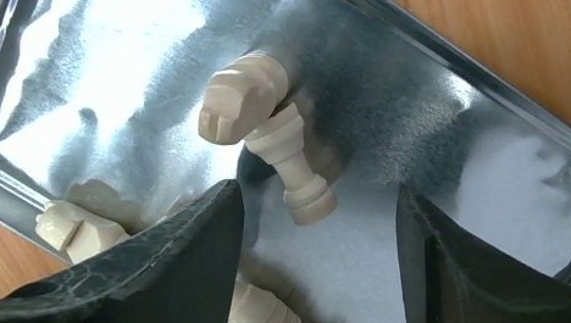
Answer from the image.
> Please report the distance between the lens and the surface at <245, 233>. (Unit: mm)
Looks like 170mm.
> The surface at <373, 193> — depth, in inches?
Around 6.1in.
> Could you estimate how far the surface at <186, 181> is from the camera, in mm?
167mm or so.
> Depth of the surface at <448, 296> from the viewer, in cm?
7.6cm or so.
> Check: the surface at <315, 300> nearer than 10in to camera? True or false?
True.
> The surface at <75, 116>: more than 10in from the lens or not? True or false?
False.
